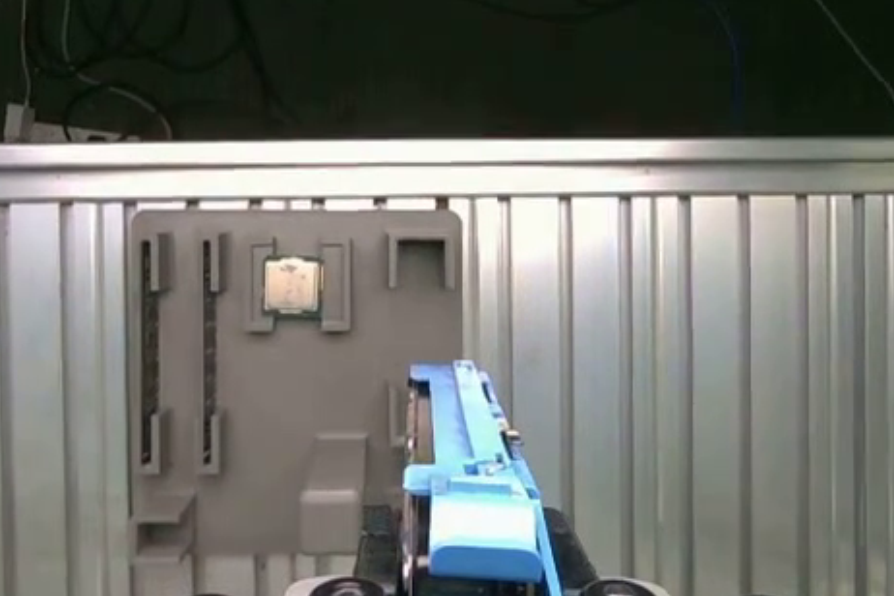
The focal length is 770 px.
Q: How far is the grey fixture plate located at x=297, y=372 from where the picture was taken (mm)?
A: 479 millimeters
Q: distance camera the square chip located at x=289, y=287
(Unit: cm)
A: 46.9 centimeters
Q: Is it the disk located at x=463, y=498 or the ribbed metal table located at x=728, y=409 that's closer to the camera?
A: the disk
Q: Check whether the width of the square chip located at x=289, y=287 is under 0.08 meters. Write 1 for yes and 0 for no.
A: 1
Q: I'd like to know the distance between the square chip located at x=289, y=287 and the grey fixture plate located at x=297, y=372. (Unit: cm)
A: 5.5 centimeters
